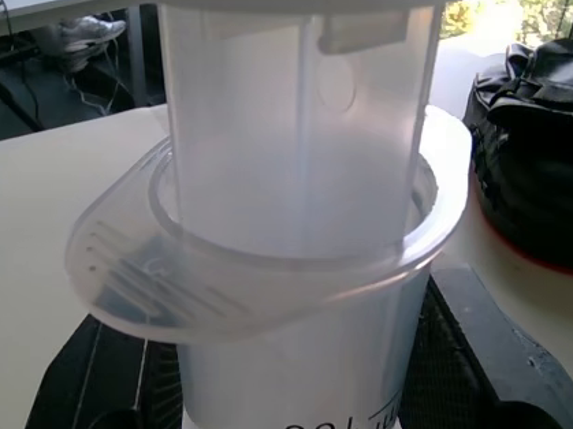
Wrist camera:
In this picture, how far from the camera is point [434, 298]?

The depth is 75 millimetres.

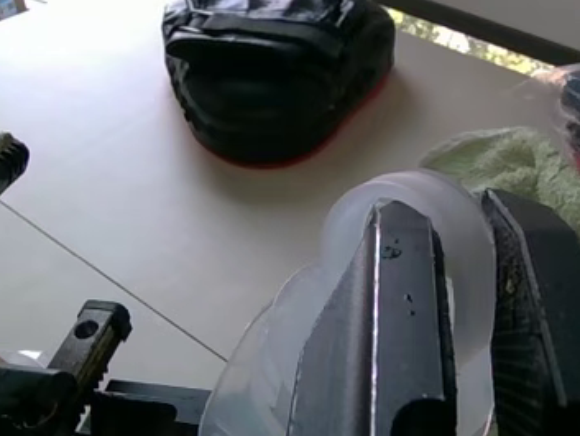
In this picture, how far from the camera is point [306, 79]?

The depth is 477 millimetres.

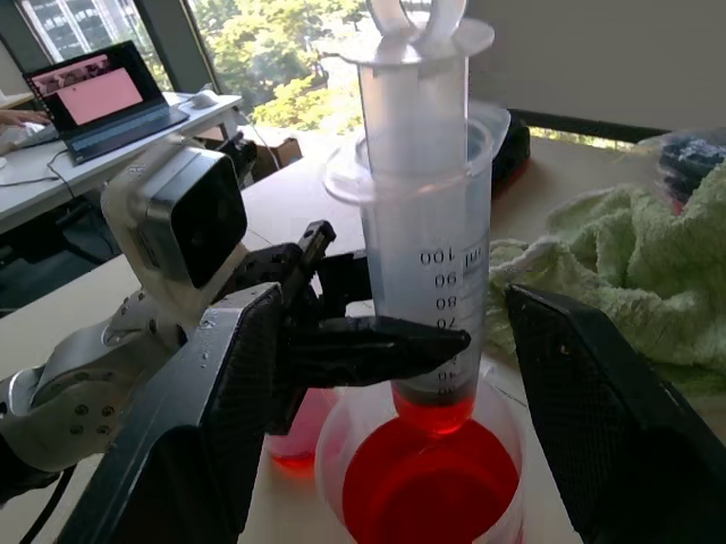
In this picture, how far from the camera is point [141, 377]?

The depth is 210 millimetres.

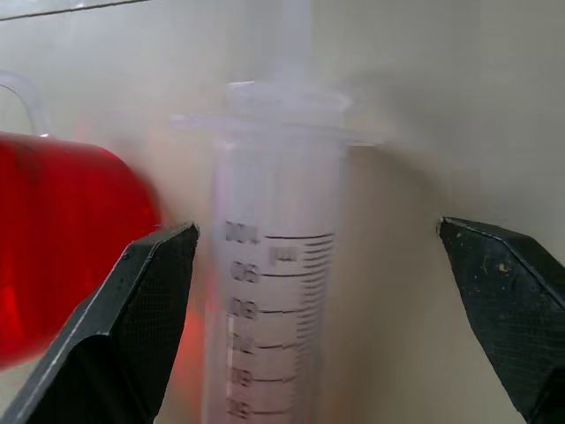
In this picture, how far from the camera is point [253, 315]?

The depth is 87 millimetres.

